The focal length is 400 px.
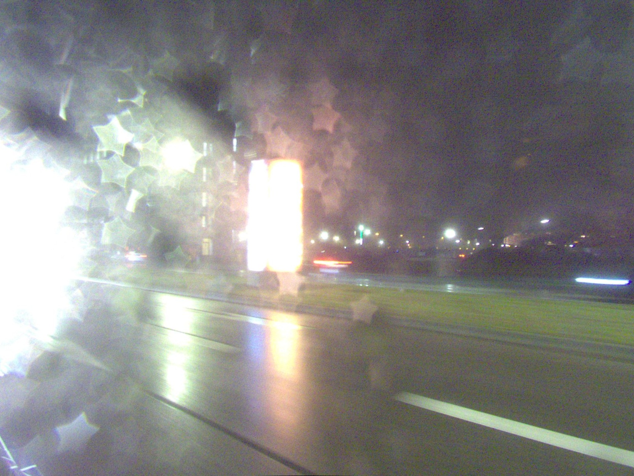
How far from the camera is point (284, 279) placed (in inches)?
476

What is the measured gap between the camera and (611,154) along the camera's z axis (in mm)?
18336

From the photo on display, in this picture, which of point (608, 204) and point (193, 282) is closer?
point (193, 282)

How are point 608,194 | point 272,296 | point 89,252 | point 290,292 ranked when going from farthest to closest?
point 89,252 > point 608,194 > point 290,292 > point 272,296

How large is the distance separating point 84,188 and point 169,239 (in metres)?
28.6

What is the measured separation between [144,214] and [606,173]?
57.7m

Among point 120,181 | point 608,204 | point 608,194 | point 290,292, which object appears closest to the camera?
point 290,292

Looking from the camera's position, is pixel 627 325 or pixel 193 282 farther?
pixel 193 282

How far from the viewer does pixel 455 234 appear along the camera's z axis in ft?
74.4

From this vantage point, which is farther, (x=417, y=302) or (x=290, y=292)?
(x=290, y=292)

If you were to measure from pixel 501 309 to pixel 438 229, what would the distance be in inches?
591

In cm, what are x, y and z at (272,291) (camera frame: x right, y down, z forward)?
(-136, 156, 1191)

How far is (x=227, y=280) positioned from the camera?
49.0 ft

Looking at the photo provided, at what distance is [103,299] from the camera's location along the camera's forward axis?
11416mm

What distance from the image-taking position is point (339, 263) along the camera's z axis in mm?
18728

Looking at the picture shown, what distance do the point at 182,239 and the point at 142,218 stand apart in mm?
6902

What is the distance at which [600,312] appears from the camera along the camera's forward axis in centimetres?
783

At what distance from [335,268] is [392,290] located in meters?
7.13

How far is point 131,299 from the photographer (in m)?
11.4

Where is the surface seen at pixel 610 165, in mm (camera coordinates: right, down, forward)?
(13264, -3179, 18117)

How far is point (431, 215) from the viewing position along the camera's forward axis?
23.5 m

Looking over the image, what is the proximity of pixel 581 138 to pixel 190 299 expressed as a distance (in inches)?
747

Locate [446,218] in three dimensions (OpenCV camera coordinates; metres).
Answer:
(7.36, -1.06, 22.61)
